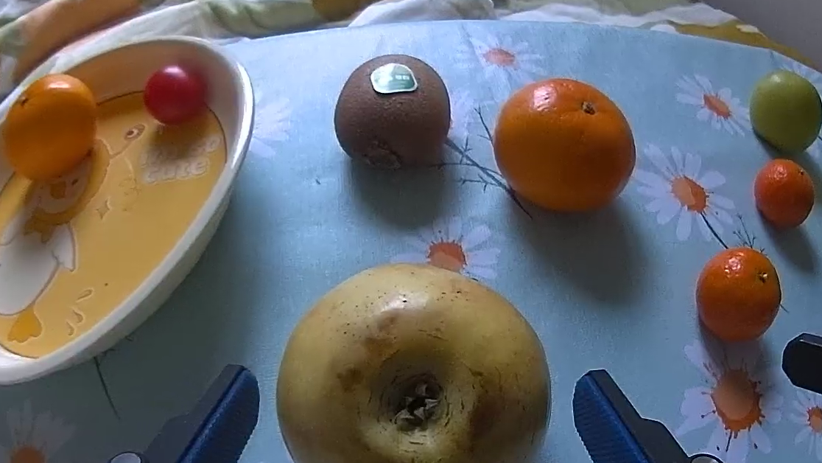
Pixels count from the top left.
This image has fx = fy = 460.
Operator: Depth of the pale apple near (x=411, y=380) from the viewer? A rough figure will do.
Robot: approx. 9 centimeters
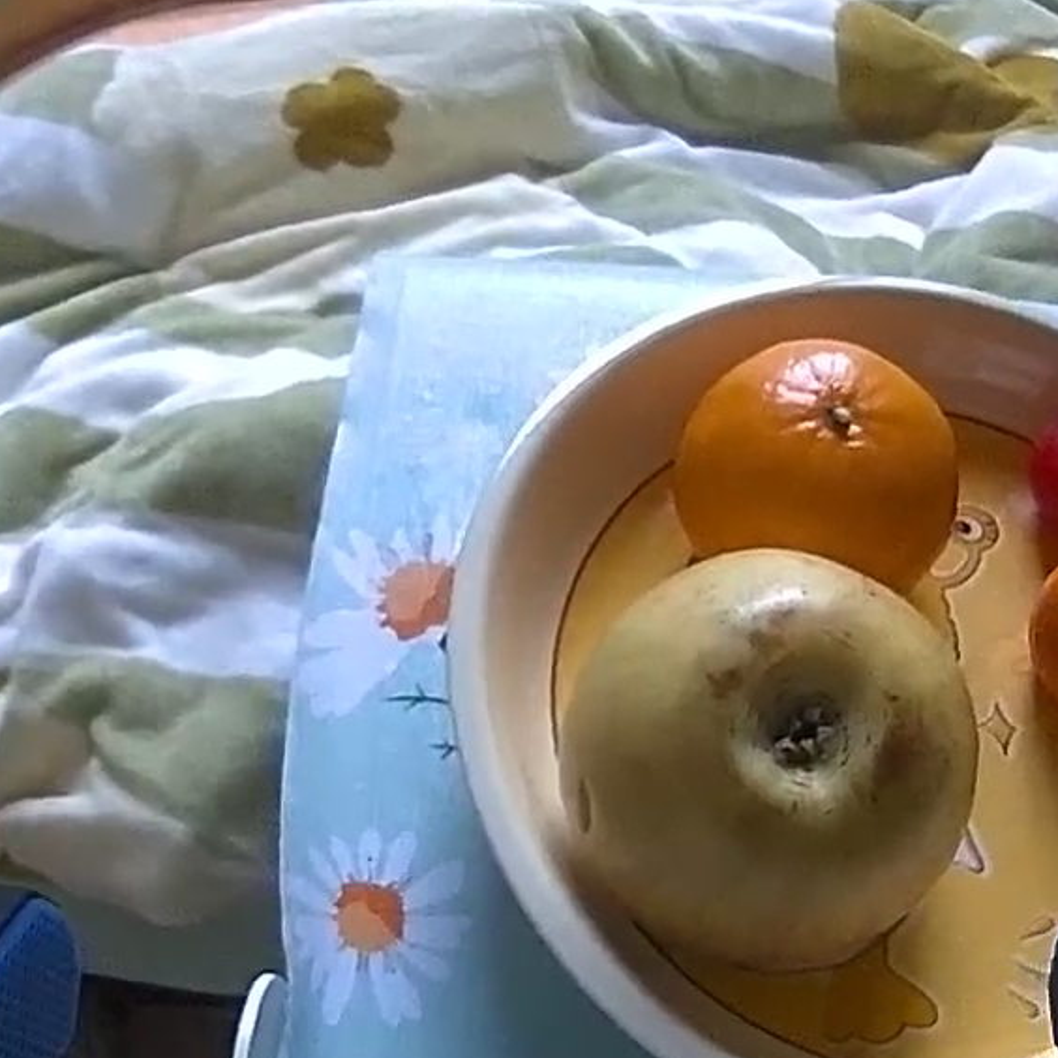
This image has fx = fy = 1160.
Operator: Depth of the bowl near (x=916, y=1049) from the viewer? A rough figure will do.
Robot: approx. 20 centimeters
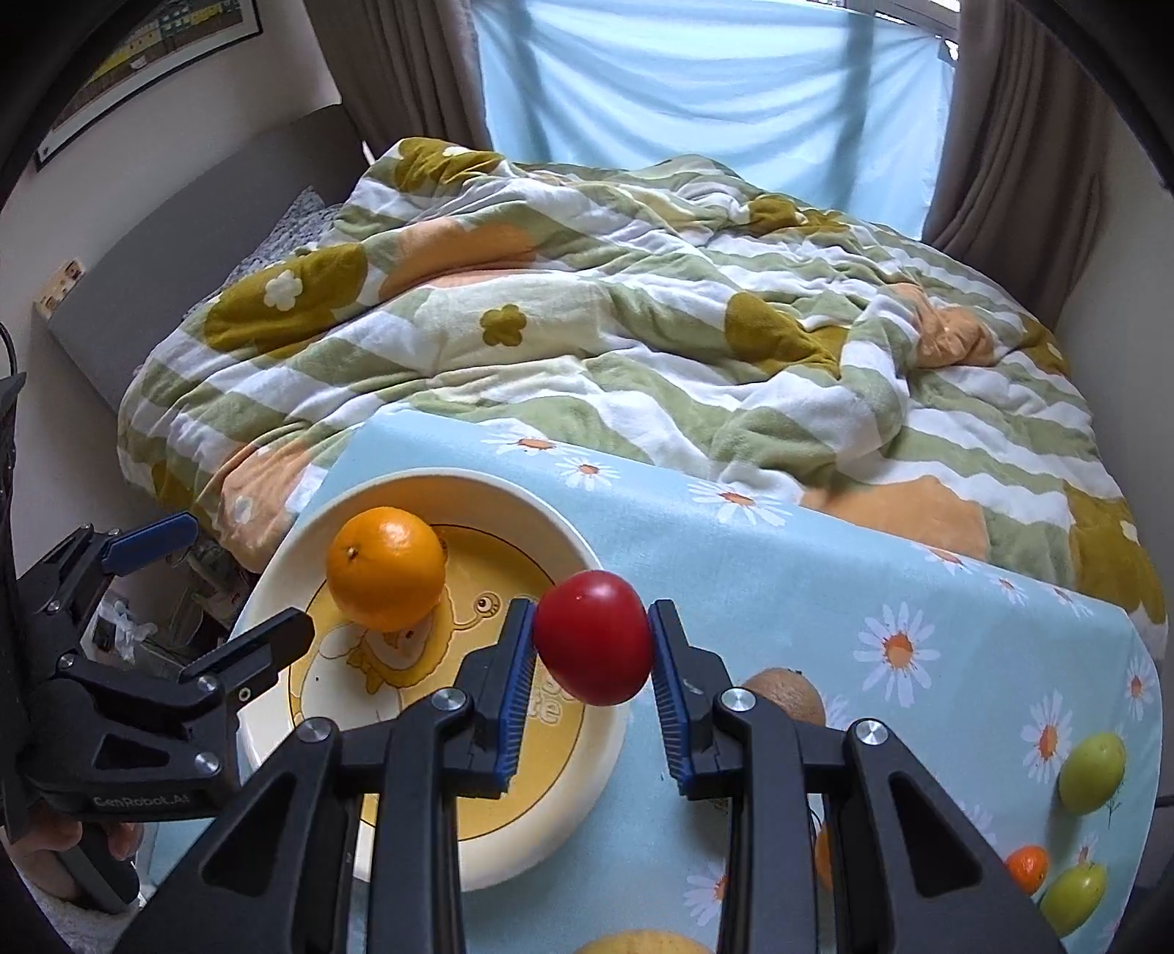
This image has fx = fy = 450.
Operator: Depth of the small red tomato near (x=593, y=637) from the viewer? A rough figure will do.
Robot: approx. 10 centimeters
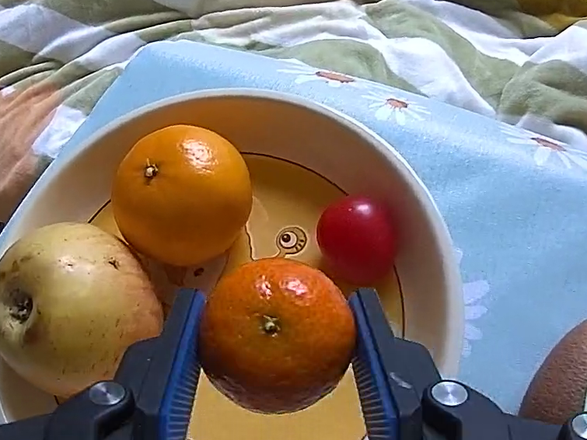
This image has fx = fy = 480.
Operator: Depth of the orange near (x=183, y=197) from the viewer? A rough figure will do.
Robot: approx. 17 centimeters
